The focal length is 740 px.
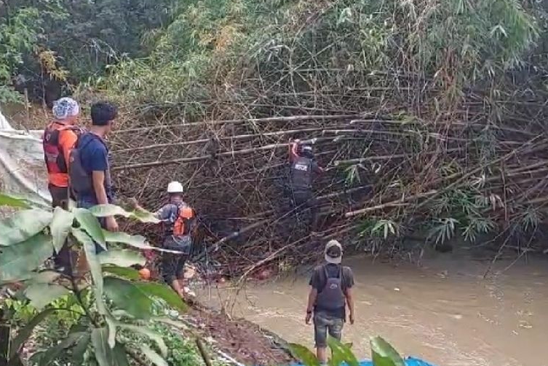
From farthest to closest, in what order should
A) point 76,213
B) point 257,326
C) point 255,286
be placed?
point 255,286 > point 257,326 > point 76,213

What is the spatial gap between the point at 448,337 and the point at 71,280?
5107 millimetres

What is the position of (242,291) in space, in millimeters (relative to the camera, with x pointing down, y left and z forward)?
(1094, 317, 7437)

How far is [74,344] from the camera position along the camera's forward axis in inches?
74.2

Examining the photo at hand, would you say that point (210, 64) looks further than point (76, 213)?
Yes

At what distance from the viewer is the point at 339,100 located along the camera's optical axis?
8.32 m

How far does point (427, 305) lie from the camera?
7169 millimetres

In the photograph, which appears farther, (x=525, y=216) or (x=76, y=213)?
(x=525, y=216)

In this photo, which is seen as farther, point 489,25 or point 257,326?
point 489,25

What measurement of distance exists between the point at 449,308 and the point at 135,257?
569cm

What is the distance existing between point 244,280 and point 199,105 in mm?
2261

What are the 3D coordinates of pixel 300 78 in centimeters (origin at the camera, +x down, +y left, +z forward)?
(-121, -31, 850)

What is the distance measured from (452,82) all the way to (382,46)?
0.85 metres

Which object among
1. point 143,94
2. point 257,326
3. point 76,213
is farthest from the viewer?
point 143,94

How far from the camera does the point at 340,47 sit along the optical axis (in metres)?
8.33

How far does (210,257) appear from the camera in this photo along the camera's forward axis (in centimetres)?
796

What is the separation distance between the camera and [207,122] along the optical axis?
8242mm

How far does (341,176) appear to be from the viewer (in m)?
8.34

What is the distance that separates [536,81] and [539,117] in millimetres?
425

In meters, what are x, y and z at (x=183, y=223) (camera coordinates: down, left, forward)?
(0.34, 0.77, 6.24)

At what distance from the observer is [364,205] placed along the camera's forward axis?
8073 millimetres

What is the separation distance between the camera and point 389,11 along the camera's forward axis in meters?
8.25

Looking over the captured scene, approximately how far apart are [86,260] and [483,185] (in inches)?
264
